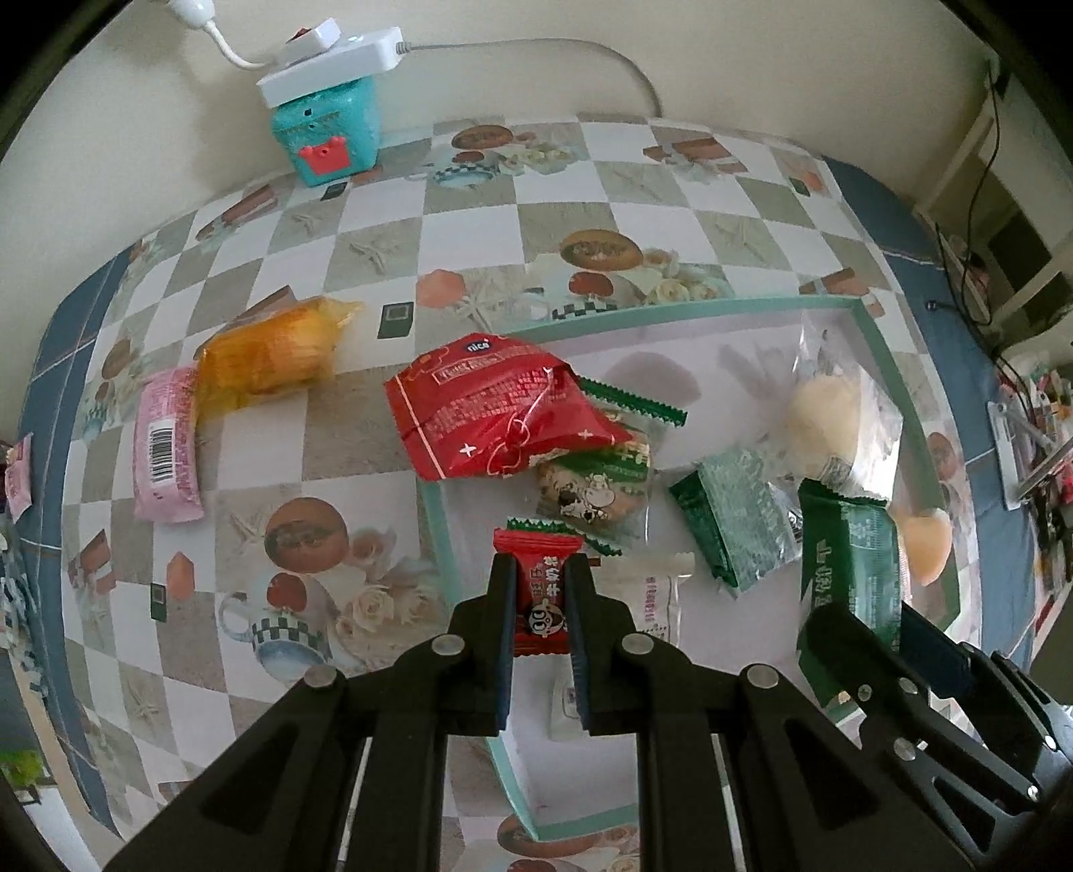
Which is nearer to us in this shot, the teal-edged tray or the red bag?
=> The red bag
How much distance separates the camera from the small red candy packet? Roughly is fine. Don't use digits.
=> Eleven centimetres
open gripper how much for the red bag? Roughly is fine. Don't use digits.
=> Seven centimetres
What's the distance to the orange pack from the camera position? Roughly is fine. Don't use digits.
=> Seventeen centimetres
